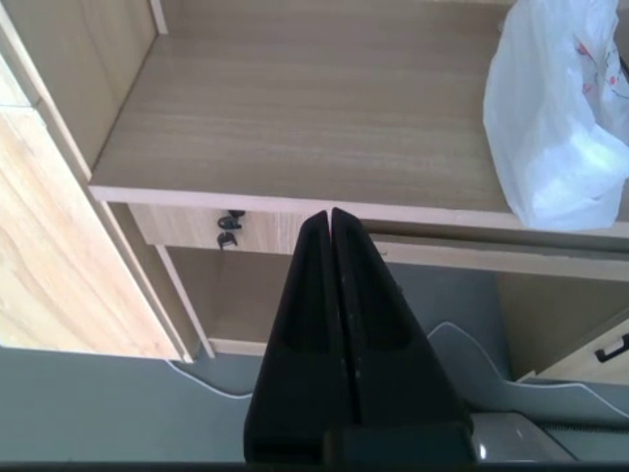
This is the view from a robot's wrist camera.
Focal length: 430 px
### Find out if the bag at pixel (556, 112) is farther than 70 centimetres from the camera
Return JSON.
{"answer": false}

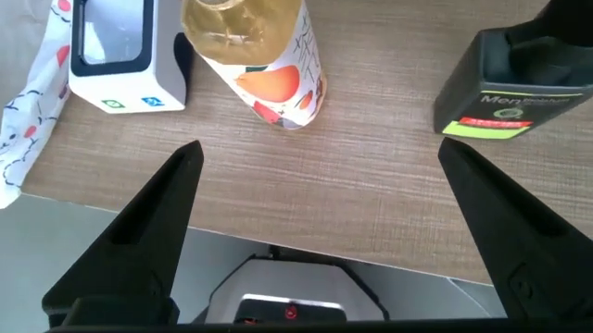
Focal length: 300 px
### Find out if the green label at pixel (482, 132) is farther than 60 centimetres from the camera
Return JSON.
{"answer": false}

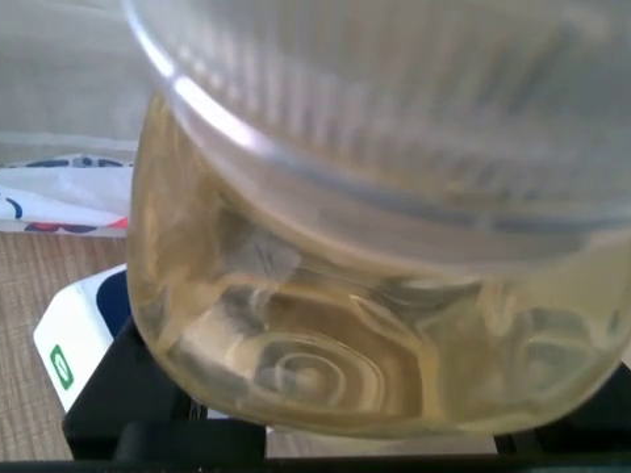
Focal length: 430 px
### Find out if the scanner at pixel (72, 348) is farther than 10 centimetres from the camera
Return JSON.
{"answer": true}

